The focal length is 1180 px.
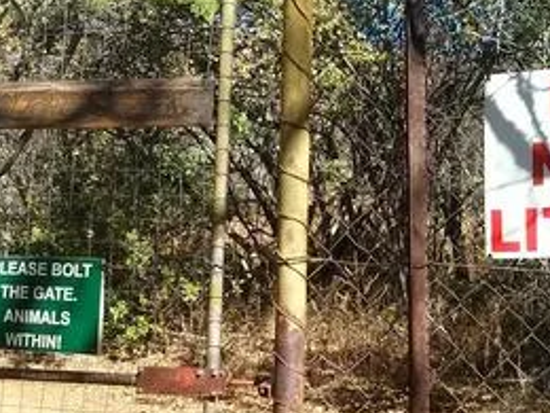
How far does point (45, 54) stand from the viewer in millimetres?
5734

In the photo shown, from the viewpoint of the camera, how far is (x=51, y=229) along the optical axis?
16.6ft

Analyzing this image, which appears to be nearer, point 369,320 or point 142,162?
point 142,162

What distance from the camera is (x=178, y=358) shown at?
823 cm

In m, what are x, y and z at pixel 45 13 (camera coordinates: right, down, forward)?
(-1.09, -0.91, 5.64)

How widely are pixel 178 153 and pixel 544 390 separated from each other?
3.33 m

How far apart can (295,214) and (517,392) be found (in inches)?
242

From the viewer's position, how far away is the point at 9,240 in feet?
18.1

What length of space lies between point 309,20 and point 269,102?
662 cm

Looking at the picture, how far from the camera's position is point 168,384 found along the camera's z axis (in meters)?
3.10

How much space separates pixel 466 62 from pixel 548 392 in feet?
8.82

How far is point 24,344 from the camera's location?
11.0ft

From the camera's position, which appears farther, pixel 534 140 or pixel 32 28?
pixel 32 28

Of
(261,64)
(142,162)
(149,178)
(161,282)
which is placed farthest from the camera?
(261,64)

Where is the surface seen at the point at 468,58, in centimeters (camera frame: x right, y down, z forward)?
(152, -116, 925)

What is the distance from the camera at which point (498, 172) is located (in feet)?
8.85

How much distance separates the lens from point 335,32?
1019cm

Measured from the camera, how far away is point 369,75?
997 cm

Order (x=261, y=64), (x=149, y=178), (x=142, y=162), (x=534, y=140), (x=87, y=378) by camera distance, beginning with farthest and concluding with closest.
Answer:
(x=261, y=64) > (x=149, y=178) > (x=142, y=162) > (x=87, y=378) > (x=534, y=140)

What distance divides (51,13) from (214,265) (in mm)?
2883

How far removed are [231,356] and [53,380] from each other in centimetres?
544

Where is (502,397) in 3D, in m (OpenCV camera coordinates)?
(1.69, 1.41, 8.68)

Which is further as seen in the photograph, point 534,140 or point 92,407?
point 92,407
